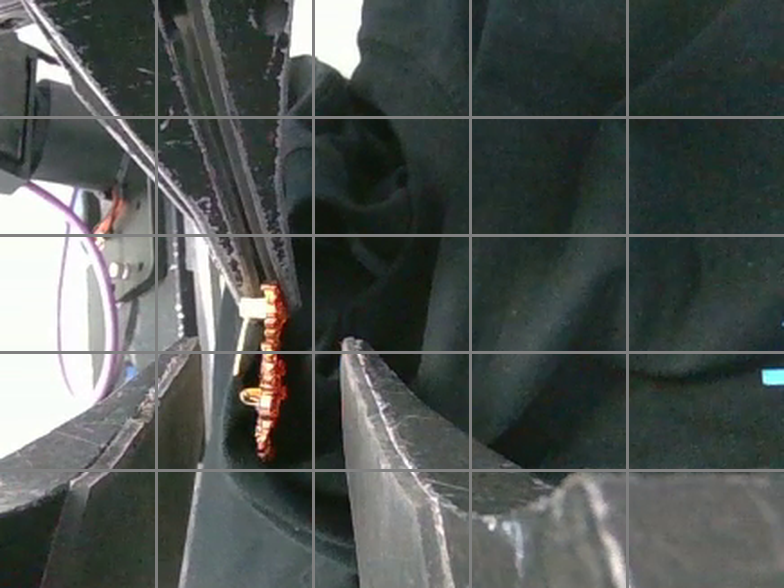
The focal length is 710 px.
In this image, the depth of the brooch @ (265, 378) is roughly 15.5 cm.
